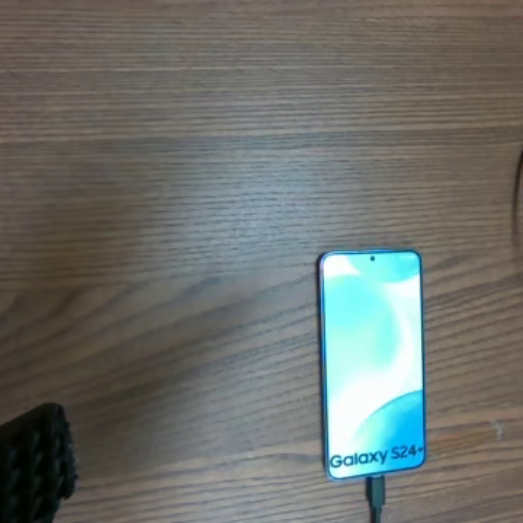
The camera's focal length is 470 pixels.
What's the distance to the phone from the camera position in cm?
~32.8 cm.
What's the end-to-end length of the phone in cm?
~15.6 cm.
